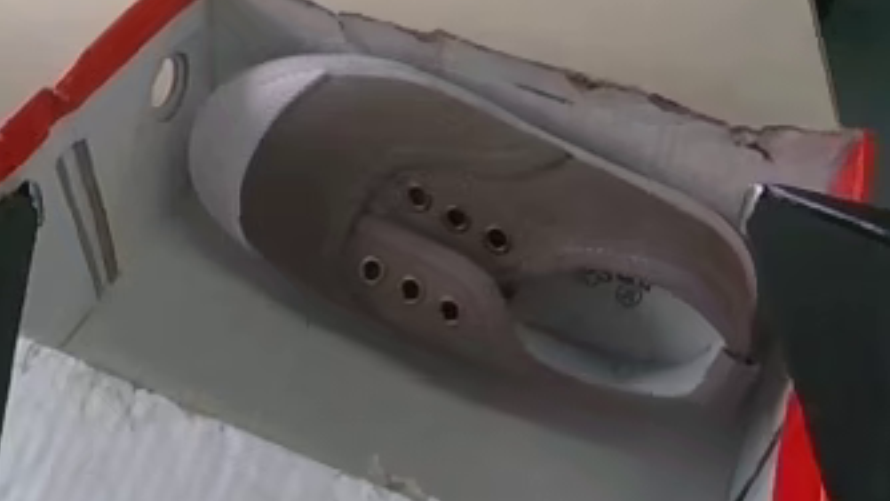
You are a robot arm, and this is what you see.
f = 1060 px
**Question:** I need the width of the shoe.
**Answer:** Around 65 mm across.

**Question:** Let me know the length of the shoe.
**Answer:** Approximately 164 mm.

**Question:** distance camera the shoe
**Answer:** Looks like 279 mm.

